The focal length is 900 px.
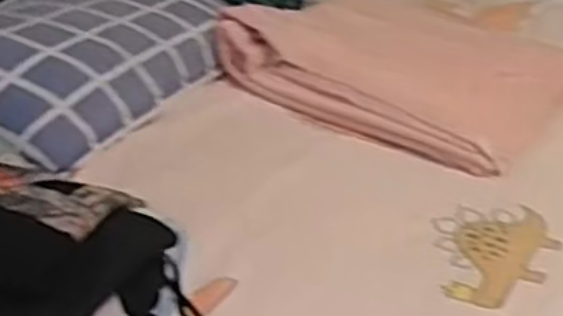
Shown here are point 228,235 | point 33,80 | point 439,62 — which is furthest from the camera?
point 439,62

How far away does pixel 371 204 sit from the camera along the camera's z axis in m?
1.124

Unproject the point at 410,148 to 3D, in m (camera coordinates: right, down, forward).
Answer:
(0.180, -0.013, 1.267)

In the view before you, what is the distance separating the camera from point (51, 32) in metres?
1.250

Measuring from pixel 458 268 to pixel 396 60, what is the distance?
49.3 centimetres

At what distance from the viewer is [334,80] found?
1384mm

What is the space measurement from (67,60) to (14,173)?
0.373 metres

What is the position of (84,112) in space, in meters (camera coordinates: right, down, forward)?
(-0.257, -0.059, 1.159)

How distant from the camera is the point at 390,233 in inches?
42.19

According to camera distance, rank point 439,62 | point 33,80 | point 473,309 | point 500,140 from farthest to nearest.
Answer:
point 439,62 → point 500,140 → point 33,80 → point 473,309

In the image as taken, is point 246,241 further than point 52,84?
No

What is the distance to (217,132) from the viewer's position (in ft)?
4.089

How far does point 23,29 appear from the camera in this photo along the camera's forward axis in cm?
124.8

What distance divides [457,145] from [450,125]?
6.6cm

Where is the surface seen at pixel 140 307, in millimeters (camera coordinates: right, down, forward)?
(-121, 128, 763)

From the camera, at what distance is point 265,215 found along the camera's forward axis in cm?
107.8

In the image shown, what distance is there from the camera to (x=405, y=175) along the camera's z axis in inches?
47.06

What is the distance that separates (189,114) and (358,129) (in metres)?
0.245

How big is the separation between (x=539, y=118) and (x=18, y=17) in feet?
2.582

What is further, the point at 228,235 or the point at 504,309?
the point at 228,235

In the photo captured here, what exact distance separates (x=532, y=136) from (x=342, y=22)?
37.2 cm

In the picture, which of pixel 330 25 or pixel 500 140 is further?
pixel 330 25

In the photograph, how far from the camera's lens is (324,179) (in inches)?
46.26
